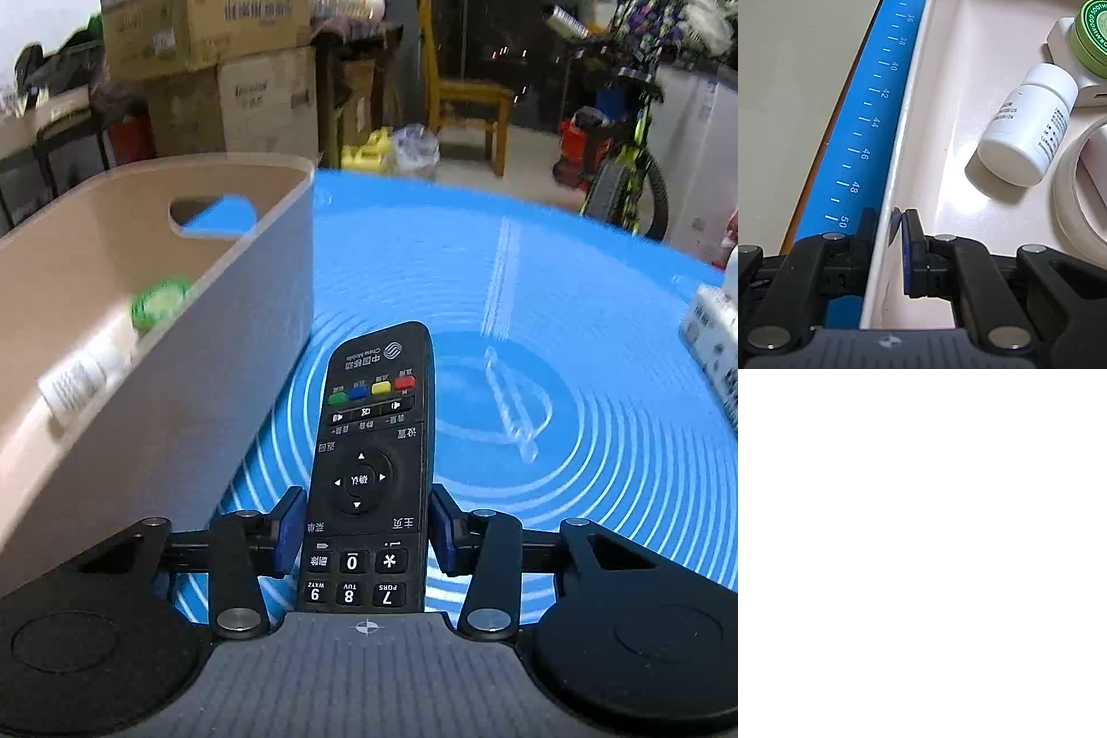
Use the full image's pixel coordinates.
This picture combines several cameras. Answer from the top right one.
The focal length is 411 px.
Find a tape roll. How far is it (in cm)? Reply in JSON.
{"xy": [1069, 217], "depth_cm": 19.6}
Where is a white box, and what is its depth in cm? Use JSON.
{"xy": [1091, 86], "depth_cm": 21.4}
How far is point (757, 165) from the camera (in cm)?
68.3
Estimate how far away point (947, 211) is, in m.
0.206
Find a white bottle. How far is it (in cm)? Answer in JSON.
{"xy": [1028, 125], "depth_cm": 19.1}
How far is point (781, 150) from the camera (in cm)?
69.8
